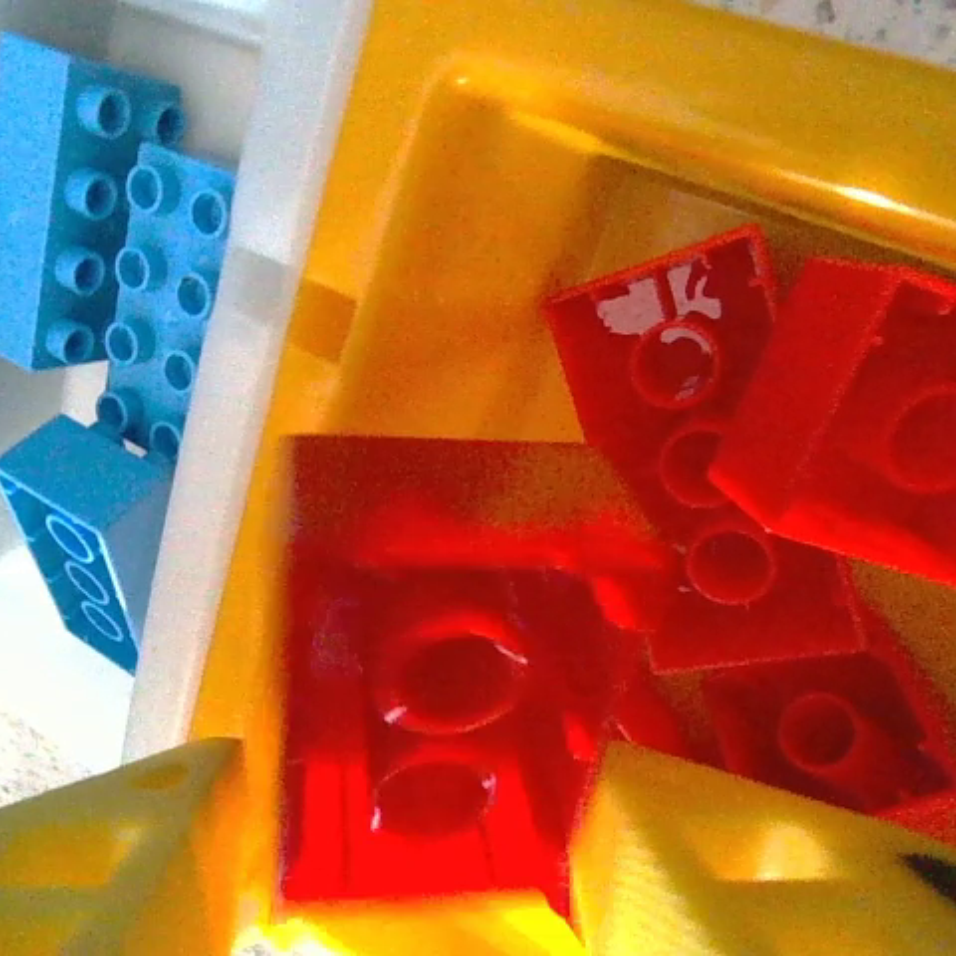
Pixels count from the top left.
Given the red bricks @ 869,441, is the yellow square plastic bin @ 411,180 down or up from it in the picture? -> Up
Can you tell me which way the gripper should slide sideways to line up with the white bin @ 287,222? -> Left
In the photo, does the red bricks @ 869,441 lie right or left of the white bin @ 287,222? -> Right
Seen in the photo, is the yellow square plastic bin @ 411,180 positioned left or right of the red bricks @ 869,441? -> Left
